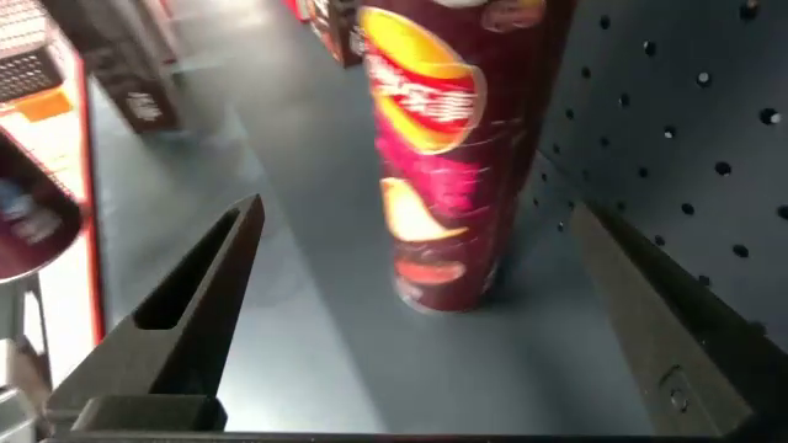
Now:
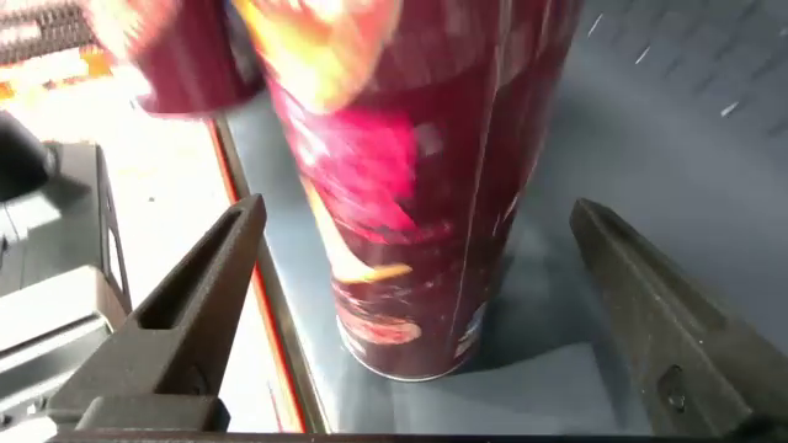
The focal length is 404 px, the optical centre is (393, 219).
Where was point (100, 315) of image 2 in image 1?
[12, 387]
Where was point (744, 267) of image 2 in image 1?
[522, 352]
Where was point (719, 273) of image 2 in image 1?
[499, 359]
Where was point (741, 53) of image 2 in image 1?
hidden
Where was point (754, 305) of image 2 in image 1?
[518, 391]
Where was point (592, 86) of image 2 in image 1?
hidden
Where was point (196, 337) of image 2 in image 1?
on the gripper
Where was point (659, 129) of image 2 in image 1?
hidden
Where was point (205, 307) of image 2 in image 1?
on the gripper
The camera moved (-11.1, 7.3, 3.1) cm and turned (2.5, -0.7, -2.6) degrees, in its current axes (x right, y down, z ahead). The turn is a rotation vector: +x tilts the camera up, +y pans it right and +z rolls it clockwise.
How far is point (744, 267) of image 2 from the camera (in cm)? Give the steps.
In image 1: (522, 352)
Lens distortion: small
Corrected for the turn = (522, 352) rotated by (-2.5, 0.7, 2.6) degrees = (523, 378)
Disparity in x = 523 − 744 = -221 px
Pixels from centre = 523 − 393 = 130 px
Depth = (focal length × move right − pixels from centre × move ahead) ÷ disparity = (404 × (-11.1) − 130 × 3.1) ÷ (-221) = (-4484.4 − 403) ÷ (-221) = -4887.4 ÷ (-221) = 22.1 cm
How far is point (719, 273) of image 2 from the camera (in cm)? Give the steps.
In image 1: (499, 359)
Lens distortion: small
Corrected for the turn = (499, 359) rotated by (-2.5, 0.7, 2.6) degrees = (499, 384)
Disparity in x = 499 − 719 = -220 px
Pixels from centre = 499 − 393 = 106 px
Depth = (focal length × move right − pixels from centre × move ahead) ÷ disparity = (404 × (-11.1) − 106 × 3.1) ÷ (-220) = (-4484.4 − 328.6) ÷ (-220) = -4813 ÷ (-220) = 21.9 cm
